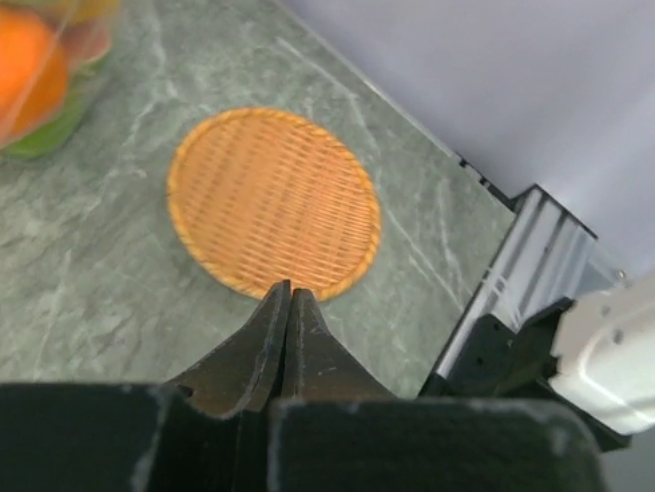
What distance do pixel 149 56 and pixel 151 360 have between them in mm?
269

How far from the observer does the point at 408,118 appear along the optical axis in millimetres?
558

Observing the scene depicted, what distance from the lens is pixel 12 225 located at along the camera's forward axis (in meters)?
0.35

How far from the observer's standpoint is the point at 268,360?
0.09 meters

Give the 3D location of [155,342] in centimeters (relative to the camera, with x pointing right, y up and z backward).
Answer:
(-11.7, -6.6, -35.4)

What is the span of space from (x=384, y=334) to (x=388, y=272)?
0.06 m

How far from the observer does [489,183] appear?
59.2 centimetres

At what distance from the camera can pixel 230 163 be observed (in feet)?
1.39

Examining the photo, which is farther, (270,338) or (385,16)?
(385,16)

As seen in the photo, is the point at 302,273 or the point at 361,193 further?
the point at 361,193

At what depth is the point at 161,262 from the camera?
37.9cm

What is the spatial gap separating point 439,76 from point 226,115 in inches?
9.94

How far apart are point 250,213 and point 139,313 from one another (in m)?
0.12

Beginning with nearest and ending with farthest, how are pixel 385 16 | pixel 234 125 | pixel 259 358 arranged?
pixel 259 358
pixel 234 125
pixel 385 16

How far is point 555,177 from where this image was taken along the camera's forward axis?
570mm

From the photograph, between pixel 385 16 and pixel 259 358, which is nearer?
pixel 259 358

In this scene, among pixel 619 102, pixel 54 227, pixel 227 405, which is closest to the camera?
pixel 227 405

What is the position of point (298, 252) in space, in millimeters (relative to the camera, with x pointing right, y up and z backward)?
(-23, -5, -417)

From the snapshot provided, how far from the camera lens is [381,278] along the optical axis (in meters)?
0.45

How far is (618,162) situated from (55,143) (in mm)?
510

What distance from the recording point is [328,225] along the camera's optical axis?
0.44 metres

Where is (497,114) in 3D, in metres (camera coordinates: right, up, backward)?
(0.180, 0.140, -0.555)

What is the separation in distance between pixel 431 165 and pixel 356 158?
0.354 feet
